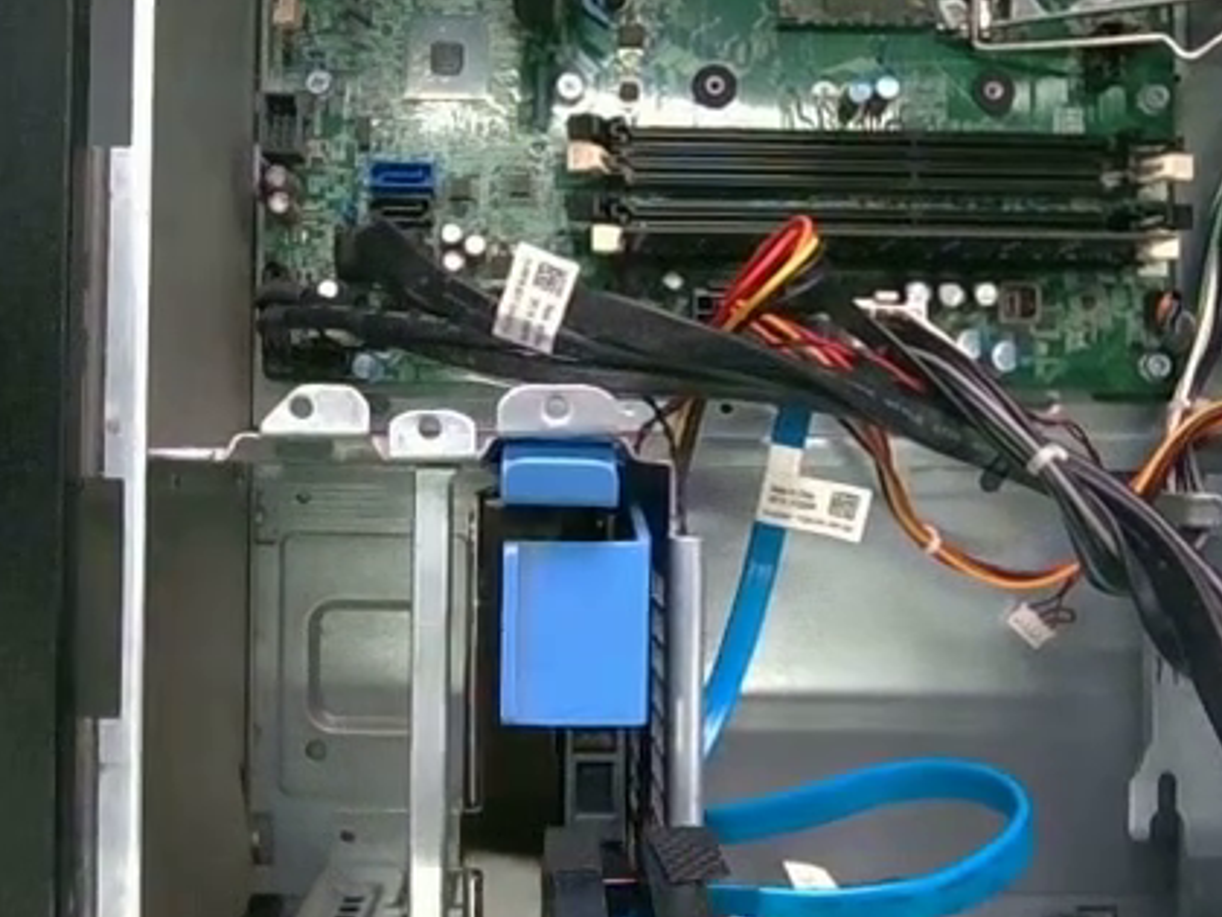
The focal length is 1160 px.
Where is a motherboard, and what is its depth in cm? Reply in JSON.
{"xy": [789, 16], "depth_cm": 30.7}
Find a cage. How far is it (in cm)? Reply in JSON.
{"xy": [353, 691], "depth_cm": 31.7}
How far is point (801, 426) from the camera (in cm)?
26.0
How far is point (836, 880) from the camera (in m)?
0.317
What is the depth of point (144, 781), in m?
0.155
